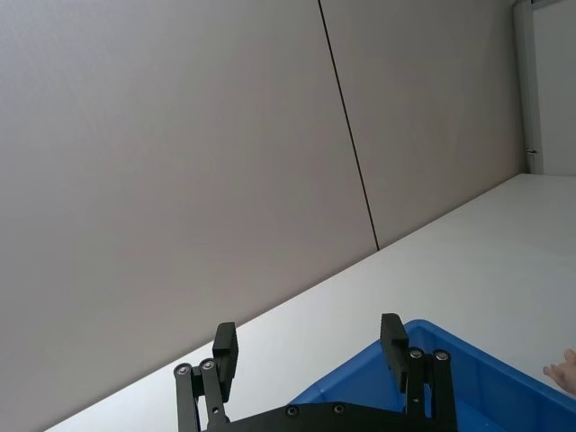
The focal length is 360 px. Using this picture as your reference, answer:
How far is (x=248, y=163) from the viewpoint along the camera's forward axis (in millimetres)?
525

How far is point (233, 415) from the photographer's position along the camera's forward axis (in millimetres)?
389

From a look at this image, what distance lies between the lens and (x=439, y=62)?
0.663 m

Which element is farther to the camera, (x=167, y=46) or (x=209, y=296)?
(x=209, y=296)

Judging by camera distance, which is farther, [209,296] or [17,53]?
[209,296]

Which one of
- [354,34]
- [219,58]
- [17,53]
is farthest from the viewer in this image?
[354,34]

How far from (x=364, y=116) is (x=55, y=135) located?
1.484ft

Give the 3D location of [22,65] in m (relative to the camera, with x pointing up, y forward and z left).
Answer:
(0.161, 0.389, 0.296)

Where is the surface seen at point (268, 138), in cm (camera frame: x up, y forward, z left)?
(10.9, 53.3, 3.1)

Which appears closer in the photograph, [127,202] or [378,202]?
[127,202]

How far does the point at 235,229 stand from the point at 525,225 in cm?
48.6

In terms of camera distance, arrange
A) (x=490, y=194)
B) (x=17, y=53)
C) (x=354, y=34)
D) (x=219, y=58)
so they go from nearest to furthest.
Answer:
(x=17, y=53) → (x=219, y=58) → (x=354, y=34) → (x=490, y=194)

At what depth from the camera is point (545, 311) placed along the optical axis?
1.322 feet

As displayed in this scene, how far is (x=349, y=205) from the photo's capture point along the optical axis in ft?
2.034

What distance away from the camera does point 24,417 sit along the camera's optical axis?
0.436 meters

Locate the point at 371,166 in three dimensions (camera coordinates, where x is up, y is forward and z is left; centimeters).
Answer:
(7.8, 63.0, -14.5)

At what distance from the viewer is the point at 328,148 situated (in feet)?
1.912

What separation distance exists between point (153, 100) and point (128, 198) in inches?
5.14

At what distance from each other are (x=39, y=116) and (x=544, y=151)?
894mm

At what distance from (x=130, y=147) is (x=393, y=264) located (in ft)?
1.443

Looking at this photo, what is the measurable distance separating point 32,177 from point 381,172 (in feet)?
1.704

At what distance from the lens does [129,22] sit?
430 millimetres

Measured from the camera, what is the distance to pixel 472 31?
2.260ft
